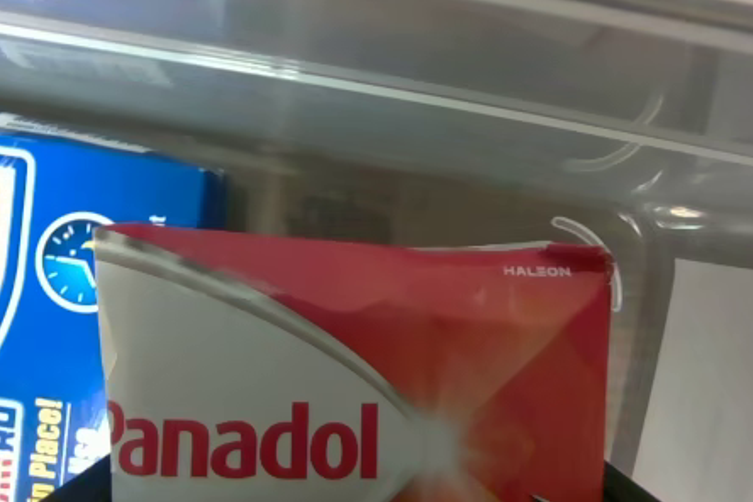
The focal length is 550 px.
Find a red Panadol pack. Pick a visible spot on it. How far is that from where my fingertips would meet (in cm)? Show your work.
Where the fingertips would meet: at (353, 478), depth ≈ 9.5 cm
Red Panadol pack: at (356, 382), depth ≈ 6.7 cm
Forward = object depth - fingertip depth = 6.7 - 9.5 = -2.8 cm
Right of the fingertips ≈ 0.0 cm
Down from the fingertips ≈ -2.2 cm
Distance = sqrt(forward^2 + right^2 + down^2) = sqrt((-2.8)^2 + 0.0^2 + (-2.2)^2) = 3.6 cm
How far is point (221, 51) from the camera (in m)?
0.141
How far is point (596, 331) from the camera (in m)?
0.069
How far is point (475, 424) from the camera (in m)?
0.068
